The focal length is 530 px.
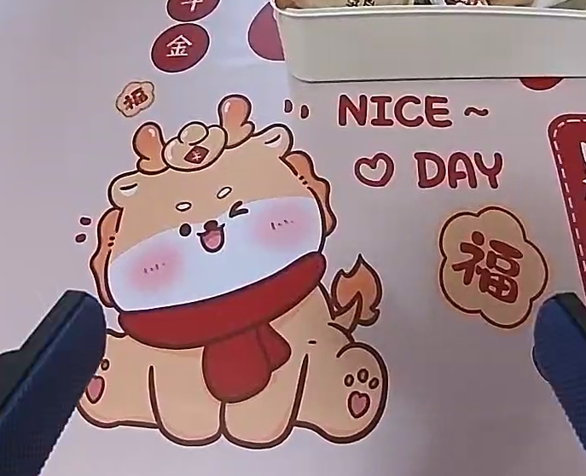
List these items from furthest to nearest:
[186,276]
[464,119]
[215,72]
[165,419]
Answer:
[215,72]
[464,119]
[186,276]
[165,419]

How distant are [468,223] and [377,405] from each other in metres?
0.14

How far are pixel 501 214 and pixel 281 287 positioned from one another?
165mm

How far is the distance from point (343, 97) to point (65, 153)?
0.24 meters

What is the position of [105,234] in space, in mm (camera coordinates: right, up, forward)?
(-138, 0, 371)

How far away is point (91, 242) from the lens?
0.37 m

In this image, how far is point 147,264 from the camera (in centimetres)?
35.9

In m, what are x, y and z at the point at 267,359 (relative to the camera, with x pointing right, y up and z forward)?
(-0.016, -0.077, 0.327)

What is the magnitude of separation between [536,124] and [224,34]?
0.29m

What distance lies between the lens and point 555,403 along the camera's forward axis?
298 millimetres

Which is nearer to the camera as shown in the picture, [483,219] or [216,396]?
[216,396]

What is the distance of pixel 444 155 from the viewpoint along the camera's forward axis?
38.2cm

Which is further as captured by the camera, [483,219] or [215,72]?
[215,72]

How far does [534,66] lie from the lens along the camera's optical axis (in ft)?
1.29

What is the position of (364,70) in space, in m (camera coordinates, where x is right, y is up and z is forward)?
(0.057, 0.133, 0.401)

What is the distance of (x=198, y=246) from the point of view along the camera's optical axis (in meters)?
0.36

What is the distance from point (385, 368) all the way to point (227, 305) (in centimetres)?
10.9

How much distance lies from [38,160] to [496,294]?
1.214 feet

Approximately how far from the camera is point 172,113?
1.359 feet

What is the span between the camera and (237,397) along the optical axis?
0.32 metres

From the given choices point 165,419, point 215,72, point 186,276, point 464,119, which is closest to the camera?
point 165,419

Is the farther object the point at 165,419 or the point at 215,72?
the point at 215,72

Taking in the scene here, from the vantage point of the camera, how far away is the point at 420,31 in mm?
356
